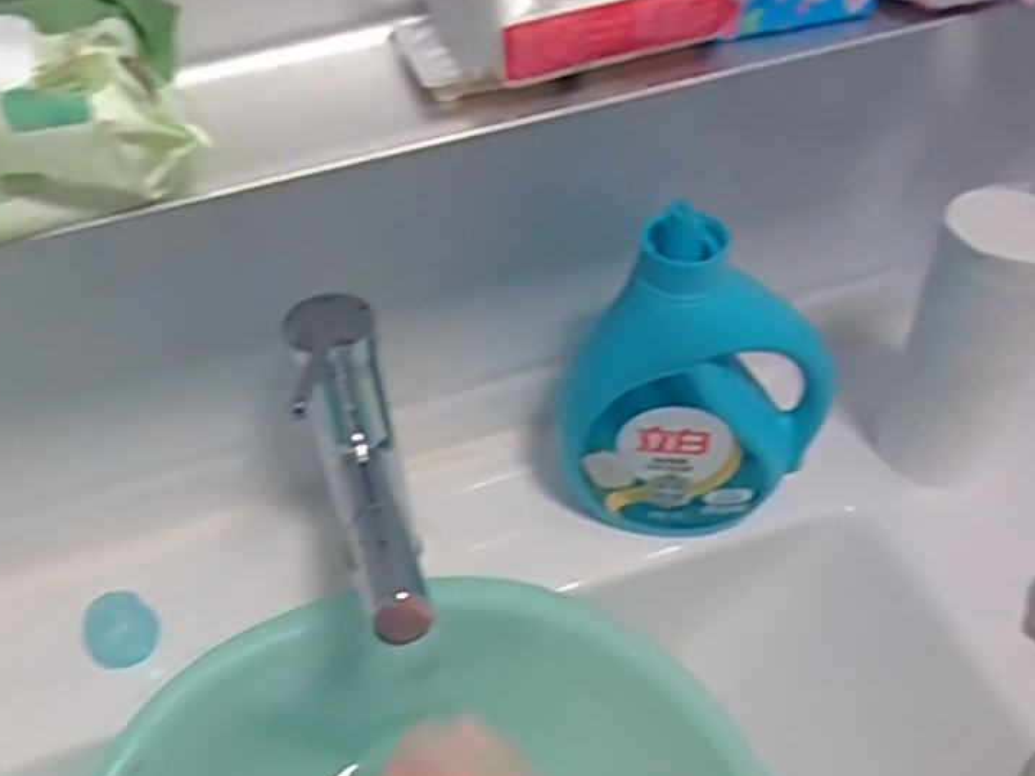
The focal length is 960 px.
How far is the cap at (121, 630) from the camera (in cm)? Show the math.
Edges: (81, 630), (161, 630)
Real size: about 4.9 cm
Size in the image = 161 - 81 = 80 px
Distance from the camera = focal length * real size / size in the image = 960 * 4.9 / 80 = 58.8 cm
